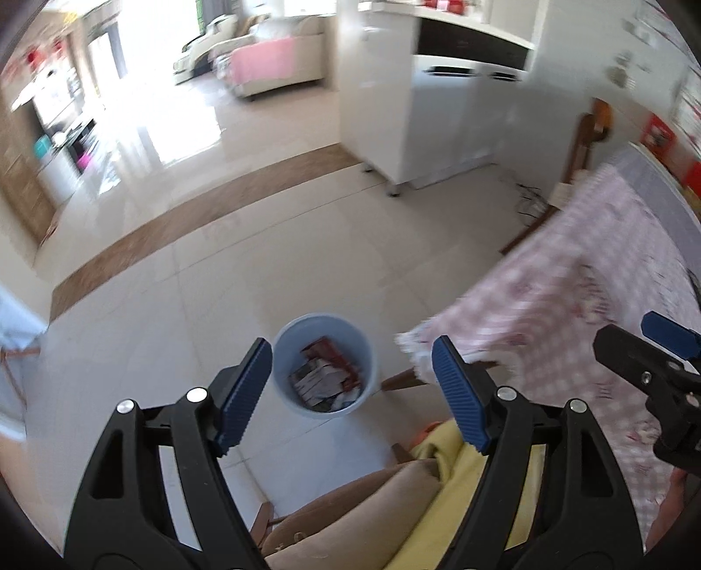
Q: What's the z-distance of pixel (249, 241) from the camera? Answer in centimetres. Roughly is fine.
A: Close to 106 centimetres.
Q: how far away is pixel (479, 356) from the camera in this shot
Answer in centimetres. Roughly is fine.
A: It's about 31 centimetres away.
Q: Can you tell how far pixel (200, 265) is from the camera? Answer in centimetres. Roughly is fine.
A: About 98 centimetres from the camera.
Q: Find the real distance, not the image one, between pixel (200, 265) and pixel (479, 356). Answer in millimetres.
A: That's roughly 1045 millimetres.
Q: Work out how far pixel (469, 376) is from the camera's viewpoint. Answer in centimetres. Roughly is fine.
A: Somewhere near 8 centimetres.
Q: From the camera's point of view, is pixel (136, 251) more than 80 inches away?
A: no
